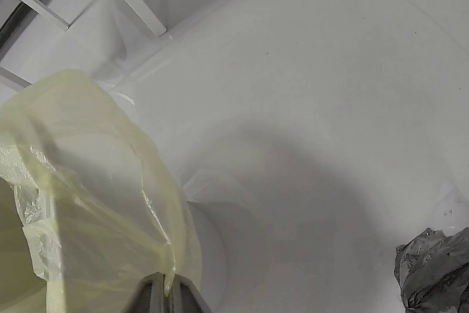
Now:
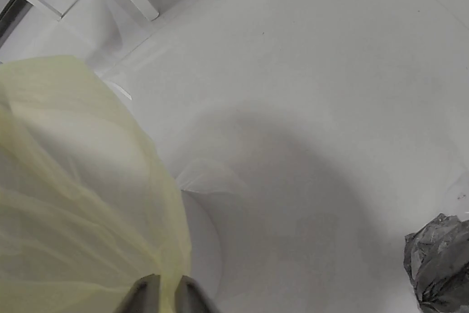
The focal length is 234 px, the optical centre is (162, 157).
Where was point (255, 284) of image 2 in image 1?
[257, 288]
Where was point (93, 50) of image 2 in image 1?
[101, 61]
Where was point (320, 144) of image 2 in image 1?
[319, 158]
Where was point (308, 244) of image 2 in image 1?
[306, 251]
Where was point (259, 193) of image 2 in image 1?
[262, 203]
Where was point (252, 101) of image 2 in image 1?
[255, 117]
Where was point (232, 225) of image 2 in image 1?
[236, 233]
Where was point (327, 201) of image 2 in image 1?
[325, 211]
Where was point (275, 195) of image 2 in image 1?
[276, 205]
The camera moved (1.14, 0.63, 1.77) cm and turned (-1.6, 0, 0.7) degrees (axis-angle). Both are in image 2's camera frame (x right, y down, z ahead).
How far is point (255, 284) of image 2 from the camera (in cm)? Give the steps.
Same point in image 1: (257, 288)
Lens distortion: too large to triangulate
Depth ≈ 22.1 cm
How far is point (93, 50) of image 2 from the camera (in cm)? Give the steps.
Same point in image 1: (101, 61)
Lens distortion: too large to triangulate
Depth ≈ 51.6 cm
